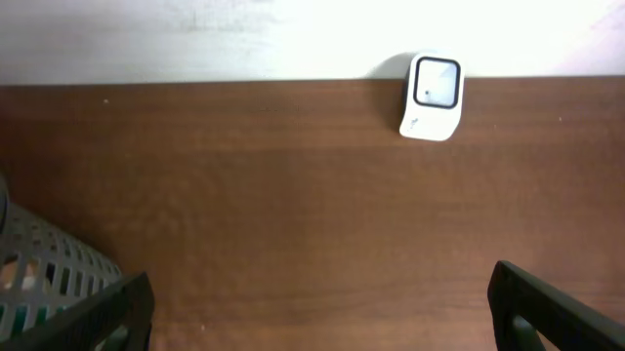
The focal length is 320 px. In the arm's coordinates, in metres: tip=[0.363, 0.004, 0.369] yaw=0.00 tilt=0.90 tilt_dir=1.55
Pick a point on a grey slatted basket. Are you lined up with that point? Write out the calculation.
Grey slatted basket: at (55, 272)
Going straight down, the gripper lands at: (304, 318)
Error right in the image ≈ -0.228 m
Error up in the image ≈ 0.032 m
Image right, in the arm's axes = (cos(yaw), sin(yaw)) = (cos(0.00), sin(0.00)) = (1.000, 0.000)
Image up, in the arm's axes = (-sin(yaw), cos(yaw)) = (0.000, 1.000)
Move = error right × image right + error up × image up = -0.228 × (1.000, 0.000) + 0.032 × (0.000, 1.000) = (-0.228, 0.032) m
Goal = tip + move = (0.363, 0.004) + (-0.228, 0.032) = (0.135, 0.036) m
Length of the move = √((-0.228)² + 0.032²) = 0.230 m
Lined up (within 0.02 m)? 0.230 ≥ 0.02, so no
